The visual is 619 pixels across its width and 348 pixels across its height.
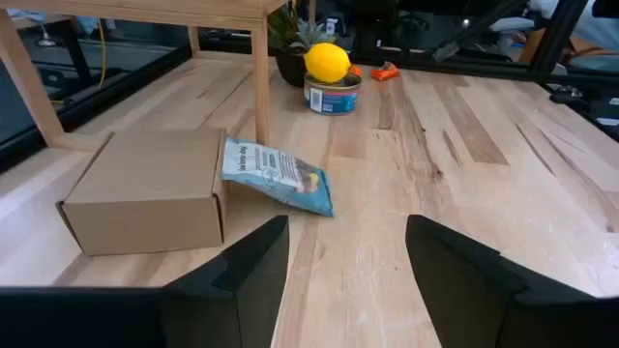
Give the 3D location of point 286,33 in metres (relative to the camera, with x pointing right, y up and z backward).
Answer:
(-0.041, 0.230, -0.497)

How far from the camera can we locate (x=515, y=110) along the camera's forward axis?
522 millimetres

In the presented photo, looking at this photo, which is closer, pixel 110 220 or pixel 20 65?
pixel 110 220

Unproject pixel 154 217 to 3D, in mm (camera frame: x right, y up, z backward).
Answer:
(-114, -29, -224)

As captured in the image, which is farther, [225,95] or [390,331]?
[225,95]

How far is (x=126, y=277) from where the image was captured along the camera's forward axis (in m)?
0.223

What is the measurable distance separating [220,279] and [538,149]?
0.487 metres

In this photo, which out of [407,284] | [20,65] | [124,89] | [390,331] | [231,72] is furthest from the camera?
[231,72]

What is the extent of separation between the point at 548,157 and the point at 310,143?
0.312 m

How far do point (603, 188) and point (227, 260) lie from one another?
1.470 feet

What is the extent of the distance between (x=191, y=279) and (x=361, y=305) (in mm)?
178

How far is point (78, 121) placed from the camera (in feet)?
1.317

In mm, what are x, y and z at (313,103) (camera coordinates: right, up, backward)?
(2, 109, -465)

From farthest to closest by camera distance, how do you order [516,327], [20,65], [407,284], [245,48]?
[245,48]
[20,65]
[407,284]
[516,327]

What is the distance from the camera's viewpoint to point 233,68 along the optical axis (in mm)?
629

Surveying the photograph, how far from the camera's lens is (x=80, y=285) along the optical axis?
8.53 inches

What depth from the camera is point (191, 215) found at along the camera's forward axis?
0.749ft

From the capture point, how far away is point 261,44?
0.261m

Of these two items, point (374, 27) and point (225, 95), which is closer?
point (225, 95)

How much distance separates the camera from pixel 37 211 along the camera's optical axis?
0.274 m

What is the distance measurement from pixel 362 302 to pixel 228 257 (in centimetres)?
17.0

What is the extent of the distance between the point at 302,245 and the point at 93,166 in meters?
0.177

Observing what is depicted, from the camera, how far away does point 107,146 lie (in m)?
0.269
